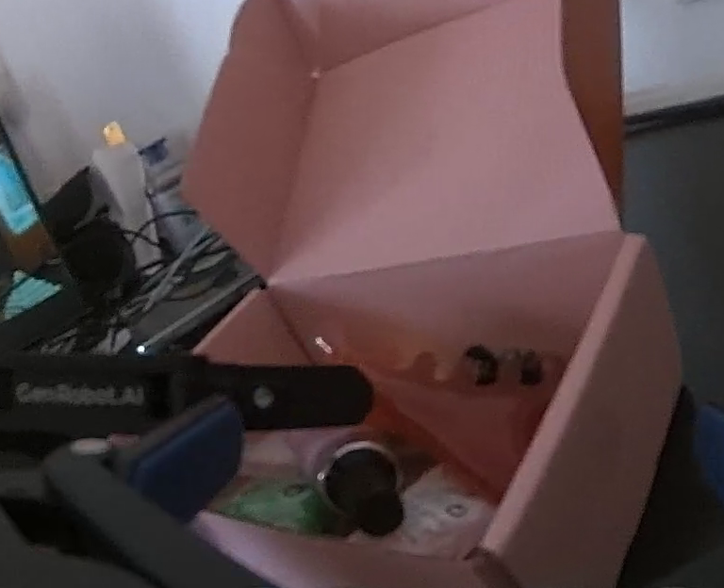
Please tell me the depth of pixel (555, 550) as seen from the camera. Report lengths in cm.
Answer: Close to 14.4 cm.
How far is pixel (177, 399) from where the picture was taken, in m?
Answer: Maybe 0.155 m.
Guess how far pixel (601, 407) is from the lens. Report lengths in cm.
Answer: Somewhere near 16.3 cm.
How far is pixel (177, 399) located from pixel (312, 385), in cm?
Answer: Looks like 4.7 cm.
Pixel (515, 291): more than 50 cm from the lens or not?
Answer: nope
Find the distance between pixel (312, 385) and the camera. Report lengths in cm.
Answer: I'd say 19.2 cm.
